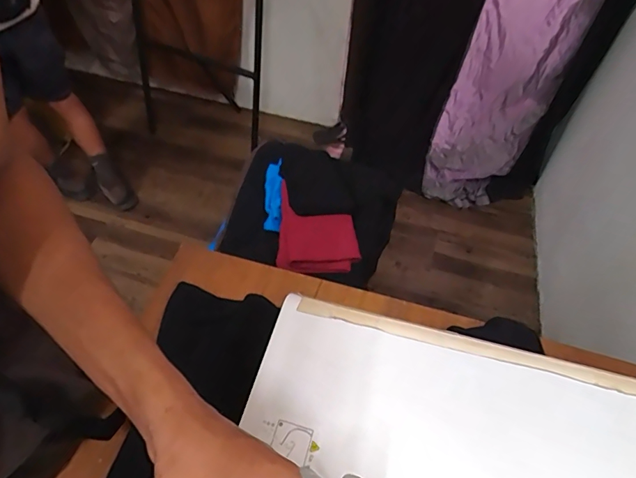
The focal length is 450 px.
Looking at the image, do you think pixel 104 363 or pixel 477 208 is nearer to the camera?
pixel 104 363

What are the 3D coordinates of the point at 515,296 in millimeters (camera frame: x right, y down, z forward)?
(745, 216, 1724)

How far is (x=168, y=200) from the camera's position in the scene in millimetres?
1877

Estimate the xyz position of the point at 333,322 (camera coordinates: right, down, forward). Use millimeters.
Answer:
(18, 95, 523)

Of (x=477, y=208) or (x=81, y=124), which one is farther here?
(x=477, y=208)

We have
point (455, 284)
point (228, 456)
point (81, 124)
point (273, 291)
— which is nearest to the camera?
point (228, 456)

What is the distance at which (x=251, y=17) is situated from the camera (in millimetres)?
1601

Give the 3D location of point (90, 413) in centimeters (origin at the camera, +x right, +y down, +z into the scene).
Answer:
(-24.0, 18.3, 47.6)

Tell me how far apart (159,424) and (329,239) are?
28.93 inches

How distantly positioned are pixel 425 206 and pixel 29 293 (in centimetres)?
176.7

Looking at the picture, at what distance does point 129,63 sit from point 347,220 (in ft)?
4.96

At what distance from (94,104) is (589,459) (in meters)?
2.32

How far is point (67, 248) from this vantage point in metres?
0.34

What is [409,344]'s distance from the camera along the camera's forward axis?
51.1cm

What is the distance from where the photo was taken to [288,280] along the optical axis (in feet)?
2.39

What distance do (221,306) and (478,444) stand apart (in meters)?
0.41

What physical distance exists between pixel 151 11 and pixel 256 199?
118.1 centimetres

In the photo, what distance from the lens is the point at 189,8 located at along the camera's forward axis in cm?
174.1

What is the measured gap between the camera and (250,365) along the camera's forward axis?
2.263 feet

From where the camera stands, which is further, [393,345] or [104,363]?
[393,345]

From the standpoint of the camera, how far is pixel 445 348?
508 mm

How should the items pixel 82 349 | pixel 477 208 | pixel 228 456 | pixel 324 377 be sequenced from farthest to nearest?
1. pixel 477 208
2. pixel 324 377
3. pixel 82 349
4. pixel 228 456

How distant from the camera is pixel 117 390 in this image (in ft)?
1.00
